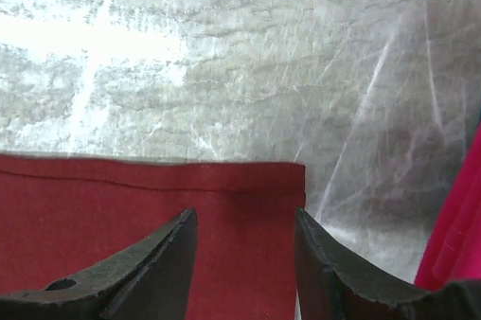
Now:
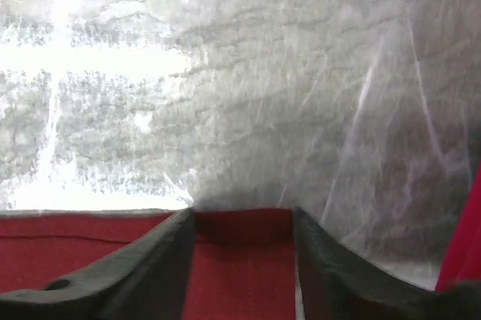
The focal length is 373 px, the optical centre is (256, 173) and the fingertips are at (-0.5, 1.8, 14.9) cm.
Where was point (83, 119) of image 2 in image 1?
[121, 69]
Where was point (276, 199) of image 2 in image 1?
[292, 156]
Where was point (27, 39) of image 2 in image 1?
out of view
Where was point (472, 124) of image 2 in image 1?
[470, 100]
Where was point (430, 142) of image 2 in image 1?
[433, 114]
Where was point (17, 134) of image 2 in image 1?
[55, 78]
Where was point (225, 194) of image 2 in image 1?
[246, 148]
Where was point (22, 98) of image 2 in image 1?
[64, 44]
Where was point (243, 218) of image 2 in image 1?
[260, 171]
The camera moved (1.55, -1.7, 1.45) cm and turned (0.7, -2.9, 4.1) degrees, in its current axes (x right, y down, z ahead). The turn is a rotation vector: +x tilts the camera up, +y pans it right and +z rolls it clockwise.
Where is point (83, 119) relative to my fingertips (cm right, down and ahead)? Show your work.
Same point in image 1: (121, 69)
Lens distortion: small
Without the rotation = (121, 69) rotated by (-0.7, 2.9, -4.1) degrees = (136, 85)
Shift in x = 136 - 83 = 53 px
Pixels from centre = 136 - 256 = -120 px
Depth = (focal length * move right - pixels from centre * move ahead) / shift = (373 * 1.55 - (-120) * 1.45) / 53 = (578.15 - (-174)) / 53 = 752.15 / 53 = 14.2 cm
Right of the camera = (x - centre x) * depth / focal length = (83 - 256) * 14.2 / 373 = -6.6 cm
Down from the camera = (y - centre y) * depth / focal length = (119 - 173) * 14.2 / 373 = -2.1 cm
From the fingertips = (right, down, depth) - fingertips = (-6.6, -2.1, 14.2) - (-0.5, 1.8, 14.9) = (-6.1, -3.9, -0.7) cm
Between the fingers? no
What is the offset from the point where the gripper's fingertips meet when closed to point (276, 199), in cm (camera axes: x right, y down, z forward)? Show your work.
Same point in image 1: (292, 156)
Lens distortion: small
Without the rotation = (292, 156) rotated by (-0.7, 2.9, -4.1) degrees = (310, 157)
Shift in y = 157 - 199 = -42 px
Pixels from centre = 157 - 173 = -16 px
Depth = (focal length * move down - pixels from centre * move ahead) / shift = (373 * (-1.7) - (-16) * 1.45) / (-42) = (-634.1 - (-23.2)) / (-42) = -610.9 / (-42) = 14.5 cm
Right of the camera = (x - centre x) * depth / focal length = (276 - 256) * 14.5 / 373 = 0.8 cm
Down from the camera = (y - centre y) * depth / focal length = (199 - 173) * 14.5 / 373 = 1.0 cm
From the fingertips = (right, down, depth) - fingertips = (0.8, 1.0, 14.5) - (-0.5, 1.8, 14.9) = (1.3, -0.8, -0.4) cm
Between the fingers? yes
